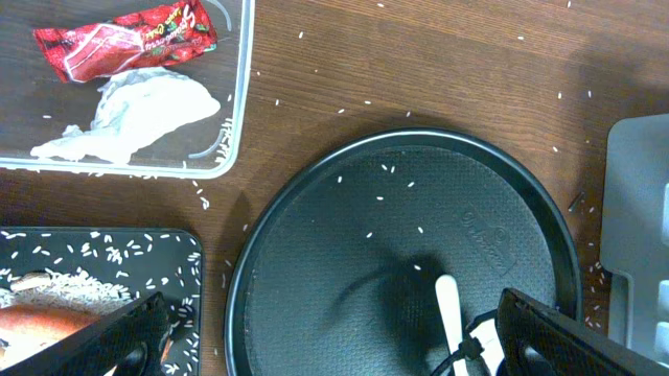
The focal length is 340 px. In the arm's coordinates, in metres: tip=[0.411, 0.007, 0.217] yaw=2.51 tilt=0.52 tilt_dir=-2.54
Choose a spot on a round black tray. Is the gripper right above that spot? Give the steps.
Round black tray: at (416, 207)
Where the gripper would land: (288, 232)
Offset right in the picture ≈ 0.127 m
Offset up in the picture ≈ 0.023 m
Picture right, in the arm's axes = (cos(yaw), sin(yaw)) = (cos(2.51), sin(2.51)) = (-0.807, 0.590)
Picture up, in the arm's axes = (-sin(yaw), cos(yaw)) = (-0.590, -0.807)
Move = offset right * picture right + offset up * picture up = 0.127 * (-0.807, 0.590) + 0.023 * (-0.590, -0.807) = (-0.116, 0.056) m
New position = tip + move = (0.411, 0.007) + (-0.116, 0.056) = (0.295, 0.063) m
Length of the move = sqrt((-0.116)^2 + 0.056^2) = 0.129 m
Lined up (within 0.02 m)? 0.129 >= 0.02, so no
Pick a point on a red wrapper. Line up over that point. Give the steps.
Red wrapper: at (161, 36)
Where the gripper would land: (288, 232)
Offset right in the picture ≈ -0.110 m
Offset up in the picture ≈ 0.166 m
Picture right, in the arm's axes = (cos(yaw), sin(yaw)) = (cos(2.51), sin(2.51)) = (-0.807, 0.590)
Picture up, in the arm's axes = (-sin(yaw), cos(yaw)) = (-0.590, -0.807)
Move = offset right * picture right + offset up * picture up = -0.110 * (-0.807, 0.590) + 0.166 * (-0.590, -0.807) = (-0.009, -0.199) m
New position = tip + move = (0.411, 0.007) + (-0.009, -0.199) = (0.402, -0.192) m
Length of the move = sqrt((-0.009)^2 + (-0.199)^2) = 0.199 m
Lined up to begin with (within 0.02 m)? 0.199 >= 0.02, so no
